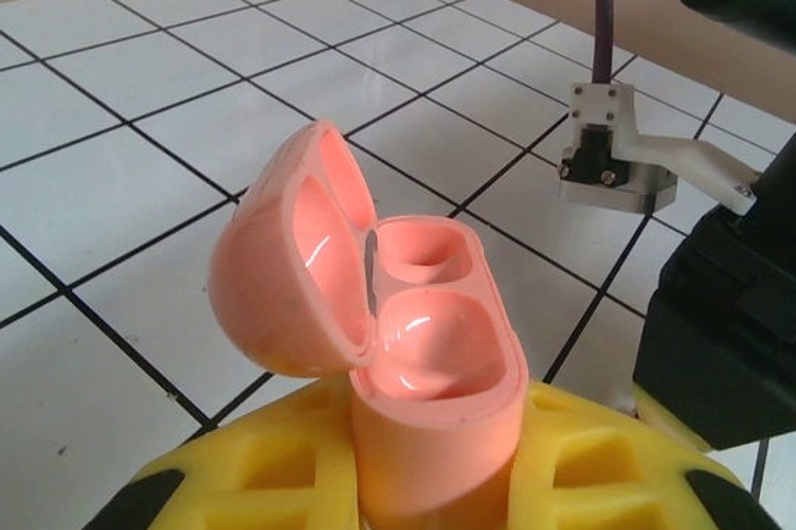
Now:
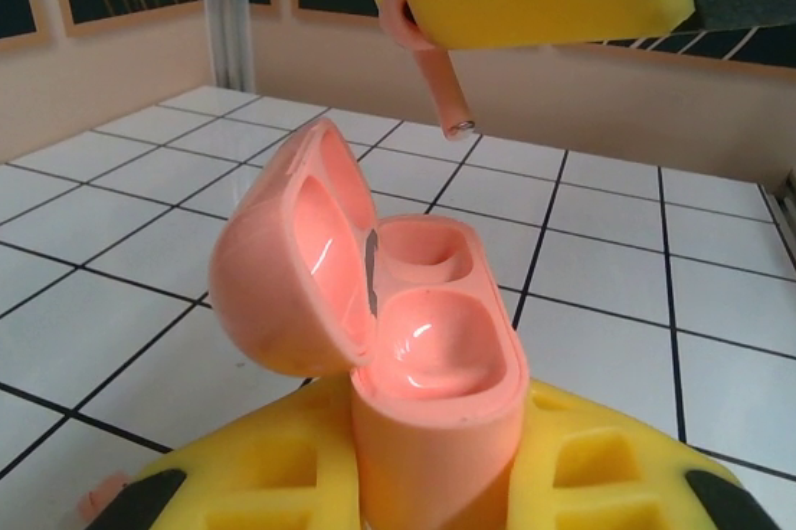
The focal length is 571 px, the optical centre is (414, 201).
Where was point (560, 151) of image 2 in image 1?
[714, 94]
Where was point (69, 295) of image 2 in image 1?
[233, 103]
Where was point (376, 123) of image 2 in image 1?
[530, 17]
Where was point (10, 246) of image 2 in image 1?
[187, 47]
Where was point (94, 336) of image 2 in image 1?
[251, 143]
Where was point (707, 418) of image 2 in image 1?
out of view
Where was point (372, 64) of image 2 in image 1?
out of view
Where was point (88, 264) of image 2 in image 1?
[250, 80]
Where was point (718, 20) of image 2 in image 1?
moved
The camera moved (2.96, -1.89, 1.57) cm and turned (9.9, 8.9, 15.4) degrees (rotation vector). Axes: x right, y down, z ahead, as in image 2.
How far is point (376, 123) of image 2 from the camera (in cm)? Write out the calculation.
Match in image 1: (530, 17)
Lens distortion: small
Without the rotation = (530, 17) rotated by (-9.9, -8.9, -15.4) degrees = (401, 111)
Disparity in x = 401 - 376 = 25 px
Pixels from centre = 401 - 414 = -13 px
Depth = (focal length · move right - pixels from centre · move ahead) / disparity = (571 · 2.96 - (-13) · 1.57) / 25 = (1690.16 - (-20.41)) / 25 = 1710.57 / 25 = 68.4 cm
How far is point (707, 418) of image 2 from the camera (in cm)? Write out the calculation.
Match in image 1: out of view, so can't triangulate
Depth ≈ 31.1 cm
